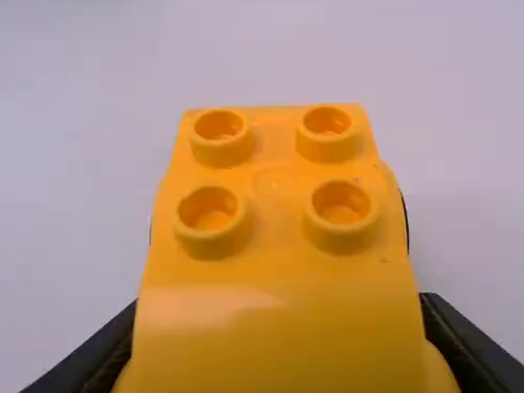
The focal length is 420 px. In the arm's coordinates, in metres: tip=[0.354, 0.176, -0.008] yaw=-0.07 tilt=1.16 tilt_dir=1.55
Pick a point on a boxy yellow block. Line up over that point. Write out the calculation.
Boxy yellow block: at (279, 309)
Going straight down, the gripper lands at: (294, 319)
Error right in the picture ≈ 0.003 m
Error up in the picture ≈ -0.016 m, after correcting for the viewing angle (in raw pixels, the point is above the landing spot)
Picture right, in the arm's axes = (cos(yaw), sin(yaw)) = (cos(-0.07), sin(-0.07)) = (0.998, -0.070)
Picture up, in the arm's axes = (-sin(yaw), cos(yaw)) = (0.070, 0.998)
Move = error right × picture right + error up × picture up = 0.003 × (0.998, -0.070) + (-0.016) × (0.070, 0.998) = (0.002, -0.016) m
Goal = tip + move = (0.354, 0.176) + (0.002, -0.016) = (0.356, 0.160) m
Length of the move = √(0.002² + (-0.016)²) = 0.016 m
Lined up to begin with (within 0.02 m)? 0.016 < 0.02, so yes
